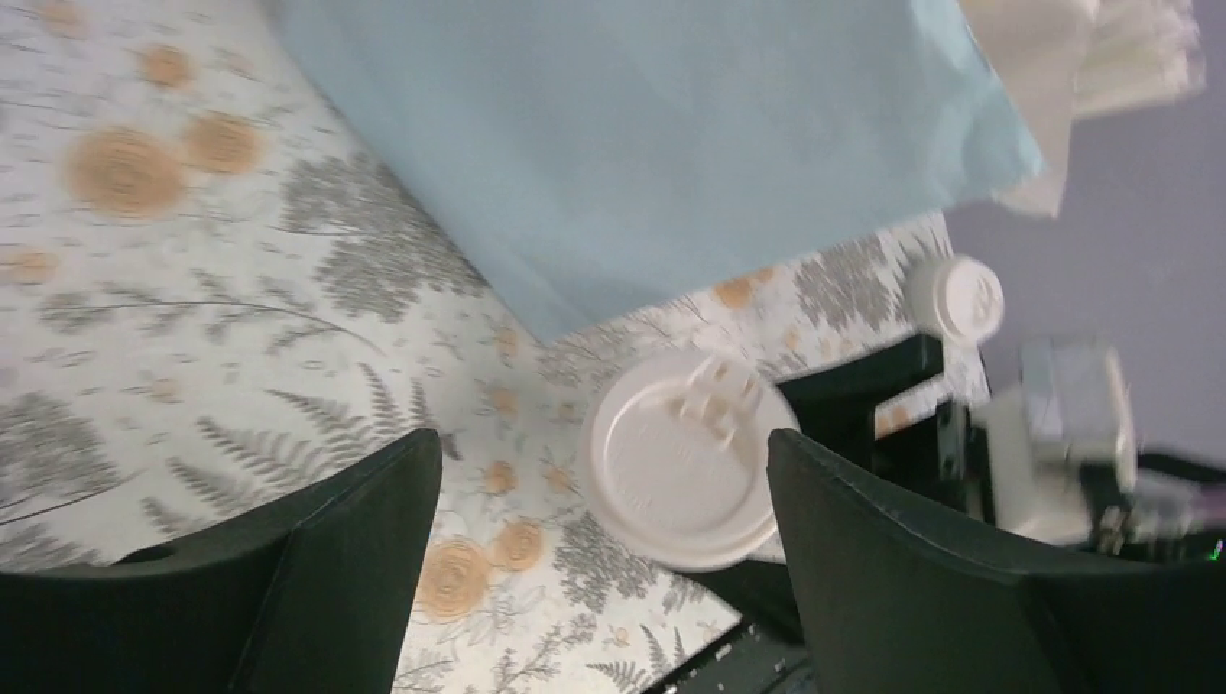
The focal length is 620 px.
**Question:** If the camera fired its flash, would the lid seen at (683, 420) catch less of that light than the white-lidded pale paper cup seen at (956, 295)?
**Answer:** no

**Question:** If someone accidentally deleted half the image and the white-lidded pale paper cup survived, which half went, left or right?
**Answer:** left

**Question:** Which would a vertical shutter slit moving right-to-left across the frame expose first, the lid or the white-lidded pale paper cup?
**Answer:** the white-lidded pale paper cup

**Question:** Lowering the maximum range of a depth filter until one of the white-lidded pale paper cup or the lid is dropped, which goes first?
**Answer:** the white-lidded pale paper cup

